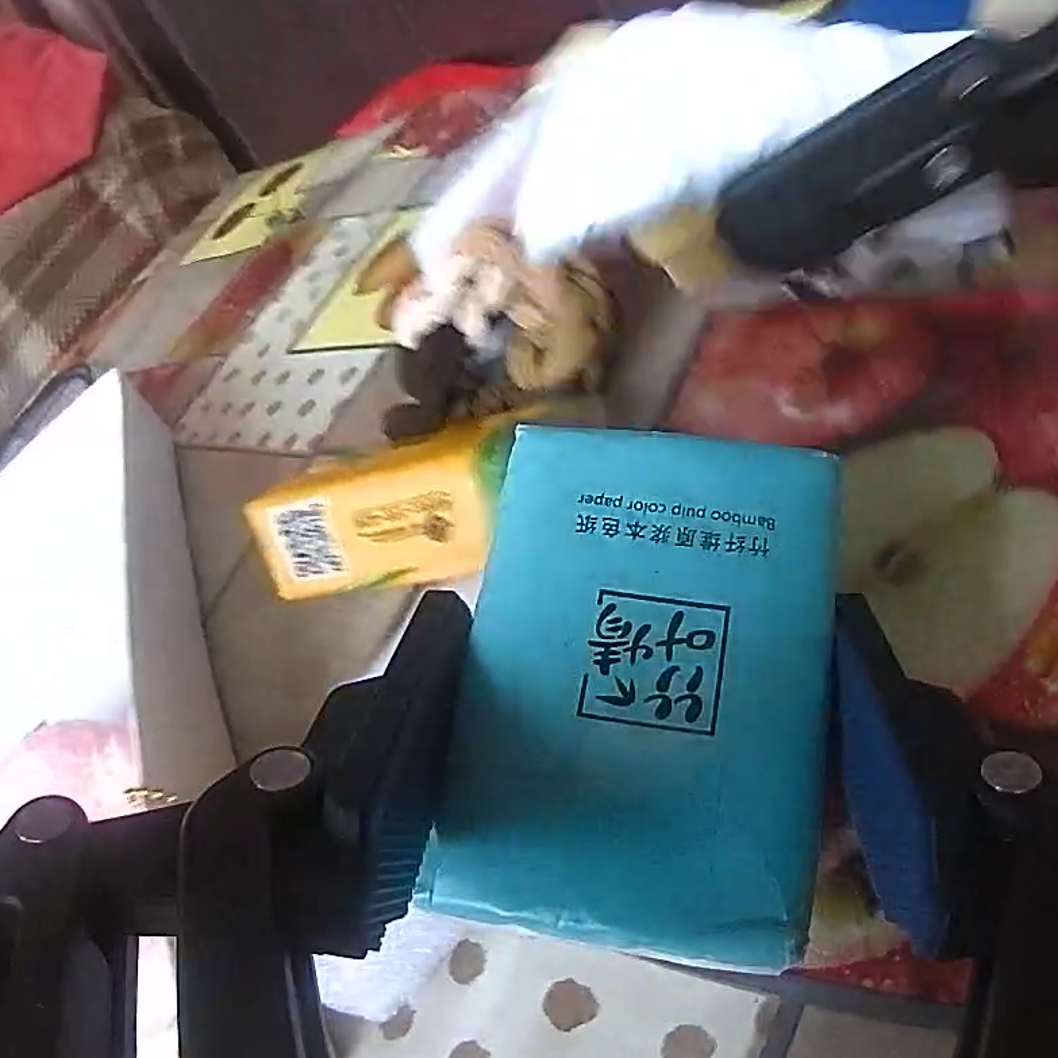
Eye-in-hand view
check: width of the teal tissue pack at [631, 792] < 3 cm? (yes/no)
No

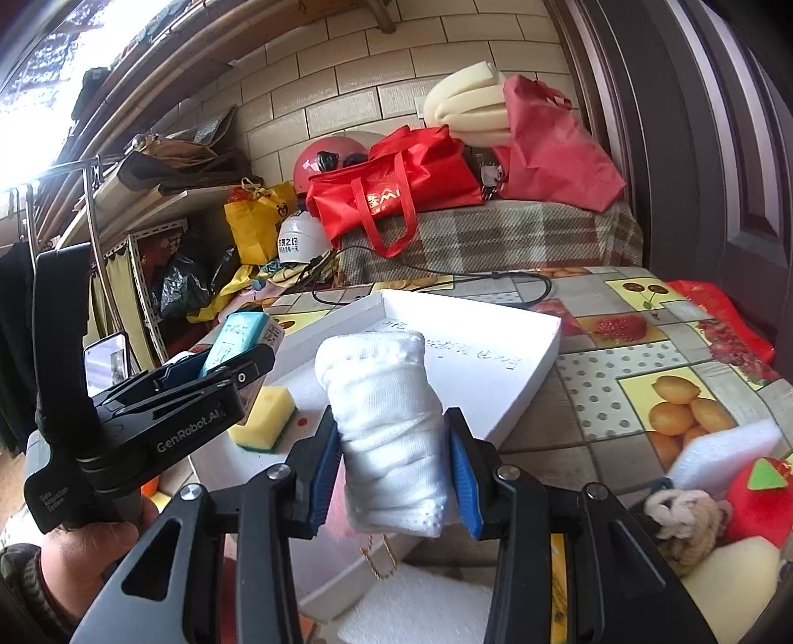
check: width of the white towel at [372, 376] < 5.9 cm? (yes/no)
Yes

